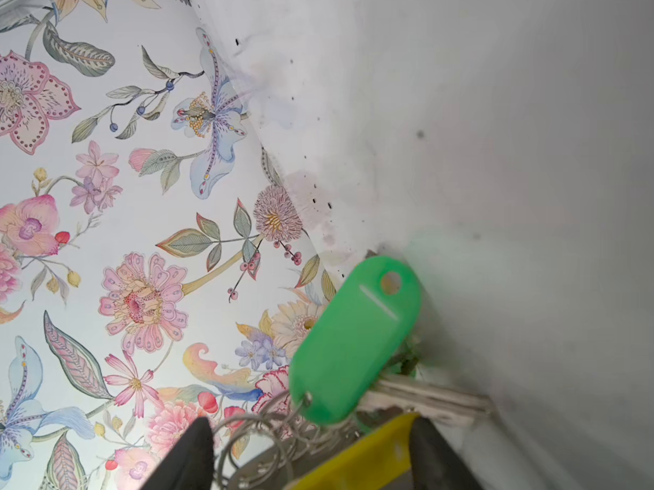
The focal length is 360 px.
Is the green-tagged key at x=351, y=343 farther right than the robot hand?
yes
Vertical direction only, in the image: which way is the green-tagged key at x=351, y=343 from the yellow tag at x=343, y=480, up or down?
up
